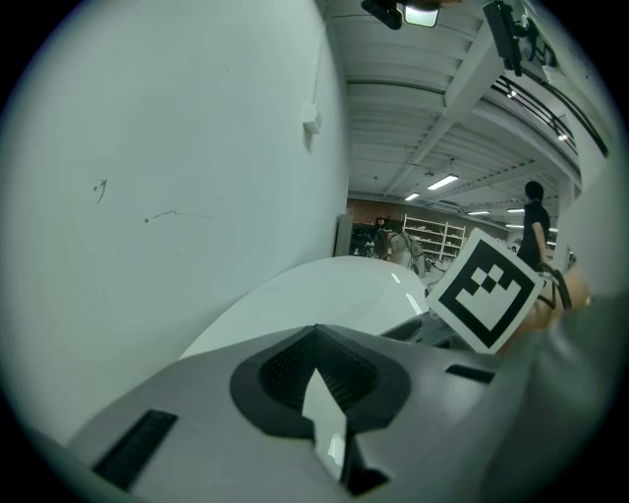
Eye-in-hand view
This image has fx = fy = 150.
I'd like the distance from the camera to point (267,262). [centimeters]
Approximately 40.0 centimeters.

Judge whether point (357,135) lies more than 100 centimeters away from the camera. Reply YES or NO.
YES.

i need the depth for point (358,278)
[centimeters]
Approximately 52.4 centimeters.

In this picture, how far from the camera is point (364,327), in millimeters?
Approximately 262 millimeters.

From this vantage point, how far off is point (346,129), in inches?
Approximately 52.4 inches.

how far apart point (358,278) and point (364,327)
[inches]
Approximately 10.9 inches.

